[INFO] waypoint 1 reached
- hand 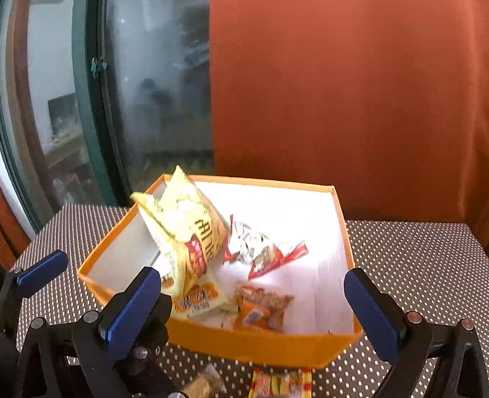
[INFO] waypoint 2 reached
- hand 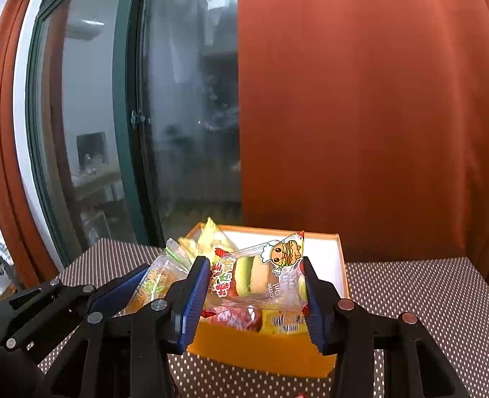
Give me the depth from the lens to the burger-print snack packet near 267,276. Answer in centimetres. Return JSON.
{"answer_cm": 10.5}

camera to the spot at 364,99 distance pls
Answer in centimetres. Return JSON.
{"answer_cm": 34.8}

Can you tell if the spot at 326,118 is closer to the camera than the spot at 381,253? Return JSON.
{"answer": true}

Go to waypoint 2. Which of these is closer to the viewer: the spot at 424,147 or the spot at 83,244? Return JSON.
{"answer": "spot at 424,147"}

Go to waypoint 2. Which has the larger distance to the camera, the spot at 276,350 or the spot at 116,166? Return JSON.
{"answer": "spot at 116,166"}

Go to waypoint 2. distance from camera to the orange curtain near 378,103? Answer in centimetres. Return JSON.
{"answer_cm": 34.4}

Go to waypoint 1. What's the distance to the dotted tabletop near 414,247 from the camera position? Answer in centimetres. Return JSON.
{"answer_cm": 36.0}

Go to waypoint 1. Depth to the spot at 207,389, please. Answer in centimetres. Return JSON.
{"answer_cm": 17.9}

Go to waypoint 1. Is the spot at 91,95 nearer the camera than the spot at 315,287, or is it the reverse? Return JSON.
{"answer": "spot at 315,287"}

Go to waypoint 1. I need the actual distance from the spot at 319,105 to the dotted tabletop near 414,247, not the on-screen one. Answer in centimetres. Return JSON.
{"answer_cm": 35.1}

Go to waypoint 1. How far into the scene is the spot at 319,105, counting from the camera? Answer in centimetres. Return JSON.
{"answer_cm": 32.0}

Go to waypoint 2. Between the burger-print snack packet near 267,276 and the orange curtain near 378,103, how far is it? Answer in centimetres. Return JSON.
{"answer_cm": 41.0}

